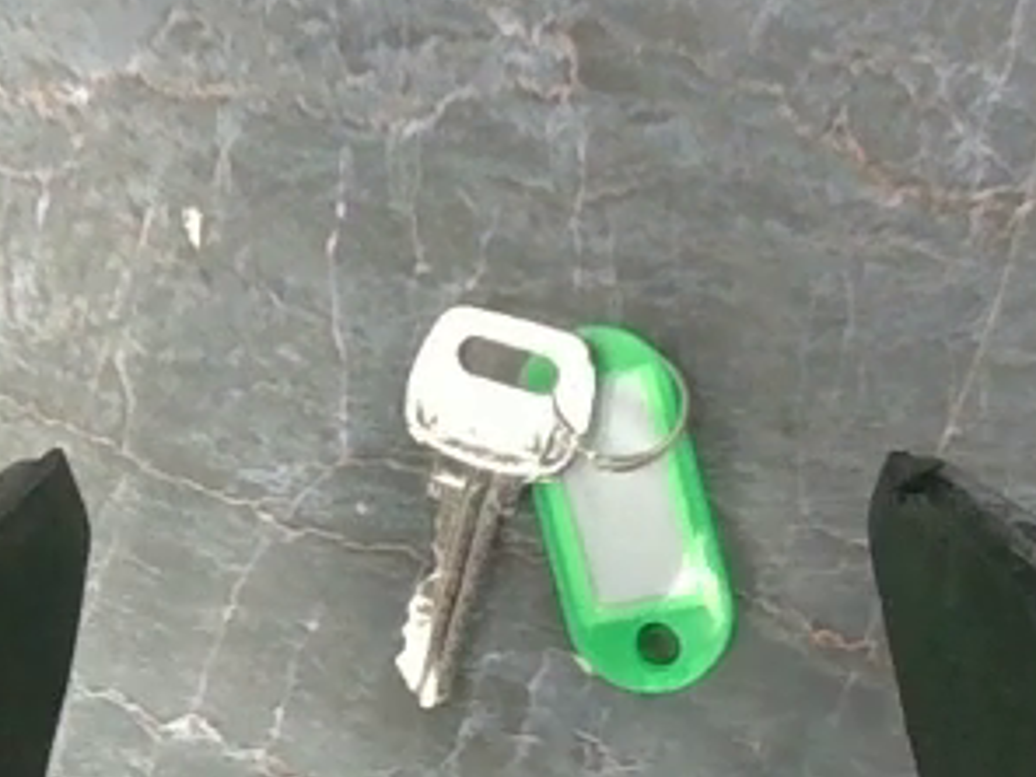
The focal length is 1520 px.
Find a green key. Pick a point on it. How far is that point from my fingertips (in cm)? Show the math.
Where the fingertips would meet: pixel (476, 490), depth ≈ 15.0 cm
Green key: pixel (628, 526), depth ≈ 19.8 cm
Forward = object depth - fingertip depth = 19.8 - 15.0 = 4.8 cm
Right of the fingertips ≈ 1.9 cm
Down from the fingertips ≈ 1.0 cm
Straight-line distance = √(forward² + right² + down²) = √(4.8² + 1.9² + 1.0²) = 5.3 cm
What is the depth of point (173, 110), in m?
0.21
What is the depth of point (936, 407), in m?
0.20
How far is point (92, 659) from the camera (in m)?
0.21
